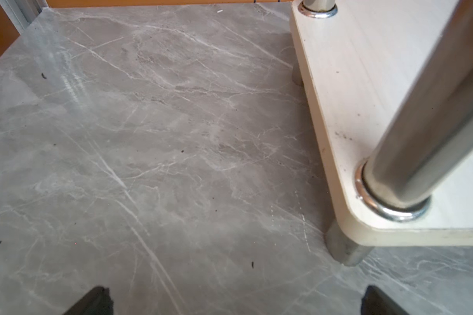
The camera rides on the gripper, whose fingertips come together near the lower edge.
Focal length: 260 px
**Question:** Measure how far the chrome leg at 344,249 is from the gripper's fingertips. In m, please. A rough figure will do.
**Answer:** around 0.08m

